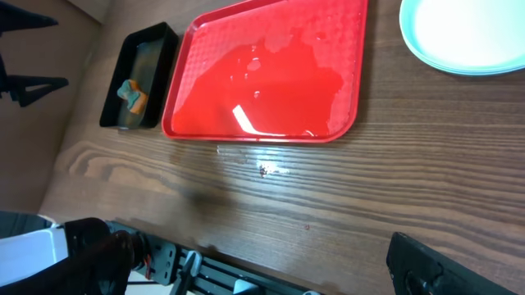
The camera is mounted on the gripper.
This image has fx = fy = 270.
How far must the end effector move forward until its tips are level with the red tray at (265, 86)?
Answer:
40.2 cm or so.
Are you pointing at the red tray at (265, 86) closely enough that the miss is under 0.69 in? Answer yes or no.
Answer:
No
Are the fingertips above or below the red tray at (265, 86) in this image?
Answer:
The fingertips appear below the red tray at (265, 86) in the image.
